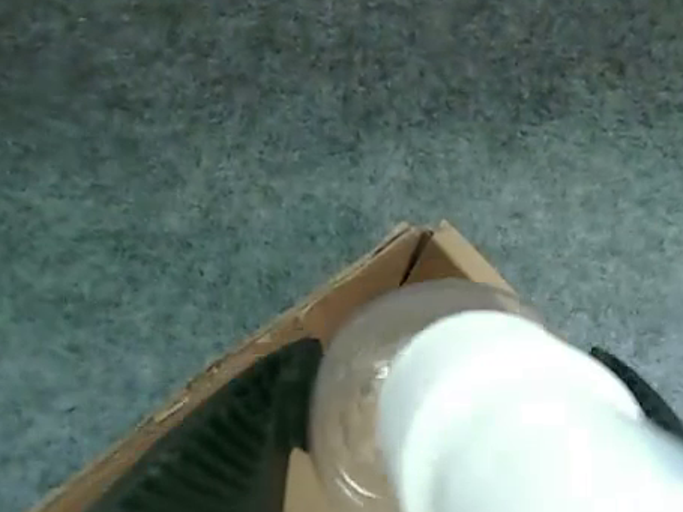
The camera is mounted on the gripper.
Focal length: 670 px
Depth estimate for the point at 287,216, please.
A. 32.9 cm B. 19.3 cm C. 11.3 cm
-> B
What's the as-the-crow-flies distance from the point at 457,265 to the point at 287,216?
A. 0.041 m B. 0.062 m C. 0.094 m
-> B
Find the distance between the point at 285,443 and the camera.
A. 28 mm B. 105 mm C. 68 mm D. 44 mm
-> B
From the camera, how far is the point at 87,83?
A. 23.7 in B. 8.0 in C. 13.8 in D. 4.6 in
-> B
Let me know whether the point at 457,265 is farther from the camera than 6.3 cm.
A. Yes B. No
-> A
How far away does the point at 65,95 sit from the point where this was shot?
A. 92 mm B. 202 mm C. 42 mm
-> B
